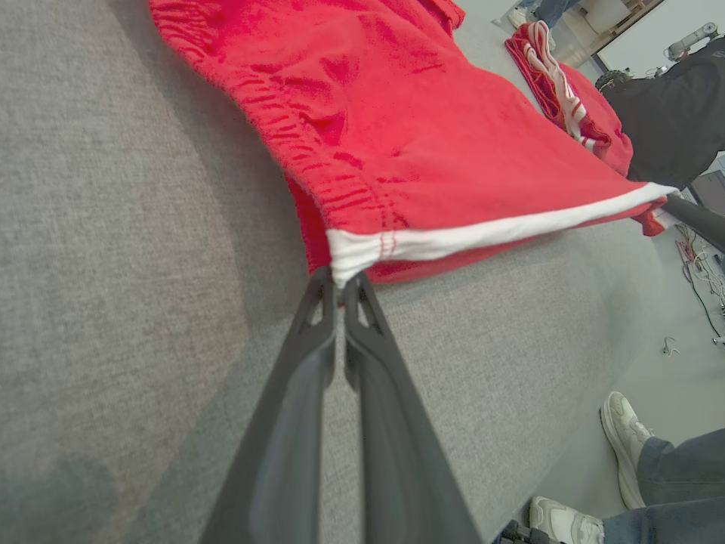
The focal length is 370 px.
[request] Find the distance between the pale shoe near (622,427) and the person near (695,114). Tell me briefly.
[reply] About 150.5 cm.
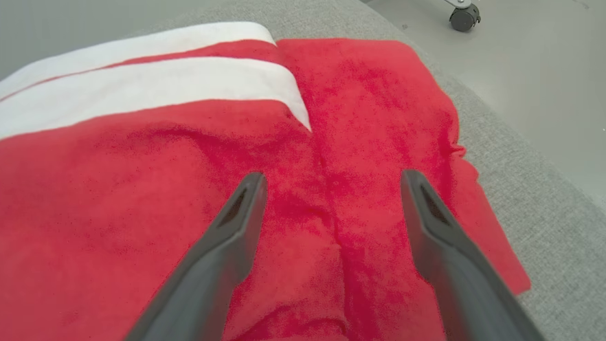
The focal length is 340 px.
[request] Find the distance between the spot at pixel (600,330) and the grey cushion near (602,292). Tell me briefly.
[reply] About 1.5 cm.
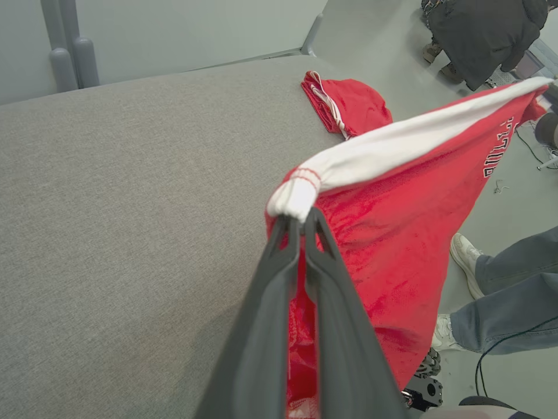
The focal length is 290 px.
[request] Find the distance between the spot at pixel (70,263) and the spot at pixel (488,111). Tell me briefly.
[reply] About 37.9 cm.
